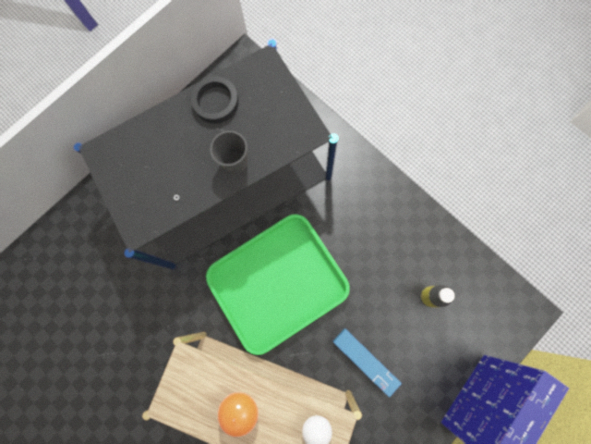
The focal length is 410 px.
The cup at 230,151 lies at roughly 872 millimetres from the camera.
The ball at 317,430 lies at roughly 759 millimetres from the camera.
The box at 504,403 lies at roughly 804 millimetres from the camera.
The spot at pixel 293,16 lies at roughly 2223 millimetres from the camera.
The spot at pixel 396,296 lies at roughly 1064 millimetres from the camera.
The spot at pixel 301,74 lies at roughly 2147 millimetres from the camera.
